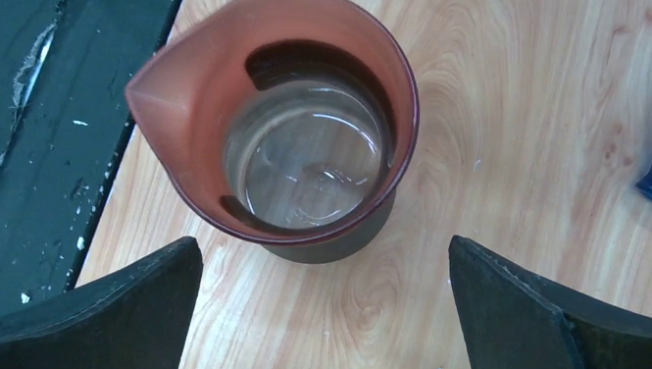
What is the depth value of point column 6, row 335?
2.6 inches

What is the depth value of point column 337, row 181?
9.3 inches

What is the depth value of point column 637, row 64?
9.7 inches

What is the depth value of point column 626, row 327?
2.8 inches

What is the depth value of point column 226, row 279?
9.3 inches

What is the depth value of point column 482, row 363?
4.6 inches

